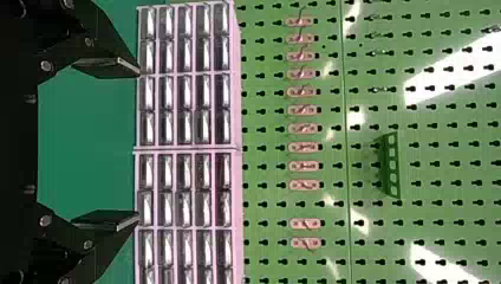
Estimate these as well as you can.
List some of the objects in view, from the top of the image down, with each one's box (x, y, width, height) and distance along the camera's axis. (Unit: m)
green pegboard: [238, 0, 263, 284]; 0.626 m
pink storage rack: [134, 1, 109, 283]; 0.541 m

